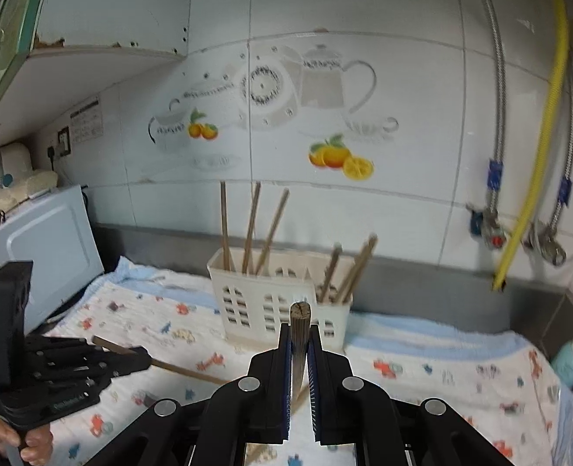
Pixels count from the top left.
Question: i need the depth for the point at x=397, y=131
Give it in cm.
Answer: 35.3 cm

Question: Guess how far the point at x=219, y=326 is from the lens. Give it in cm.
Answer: 44.3 cm

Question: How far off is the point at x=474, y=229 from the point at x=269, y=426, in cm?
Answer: 43.0 cm

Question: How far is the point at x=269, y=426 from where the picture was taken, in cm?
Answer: 5.9 cm

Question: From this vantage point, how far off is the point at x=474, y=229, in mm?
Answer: 356 mm

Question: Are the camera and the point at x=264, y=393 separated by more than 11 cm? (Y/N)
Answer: N

